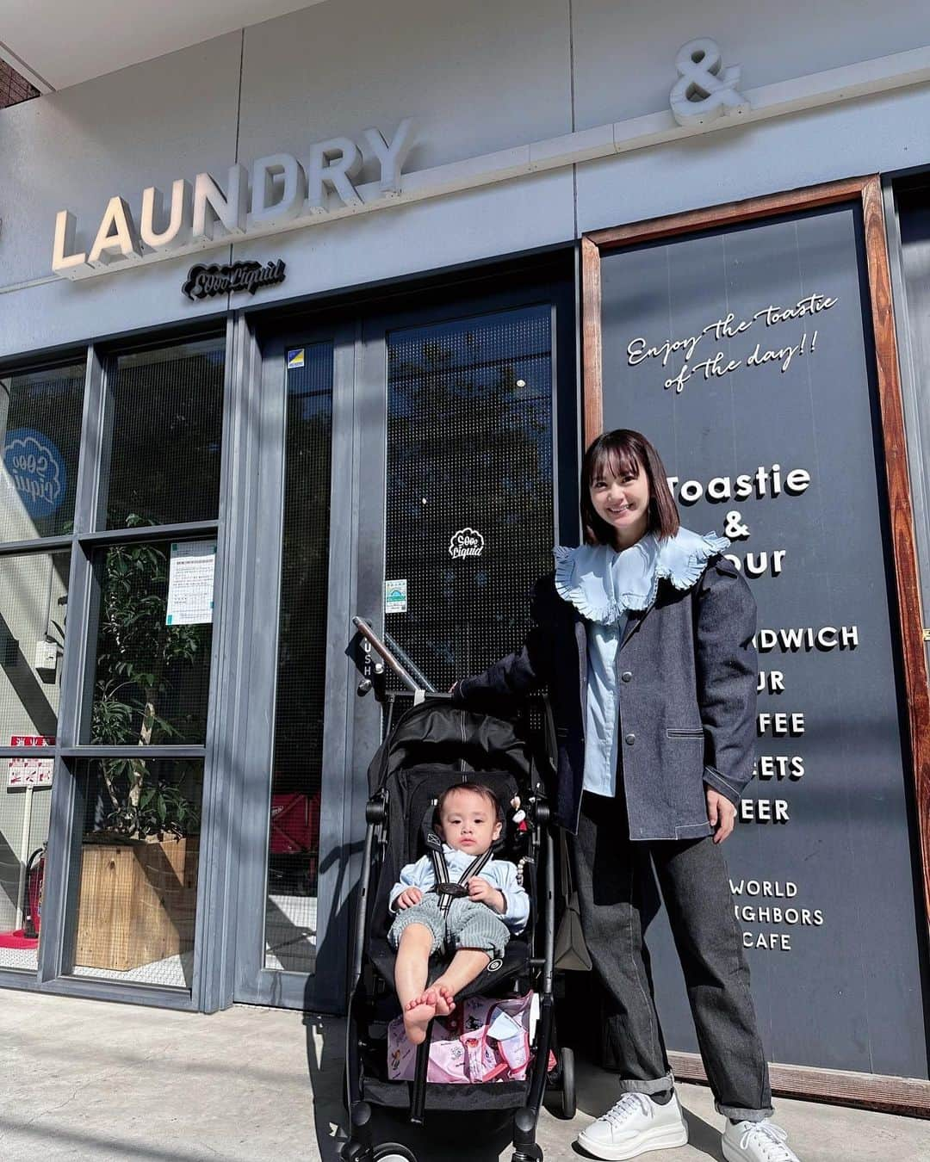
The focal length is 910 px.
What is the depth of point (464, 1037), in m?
2.336
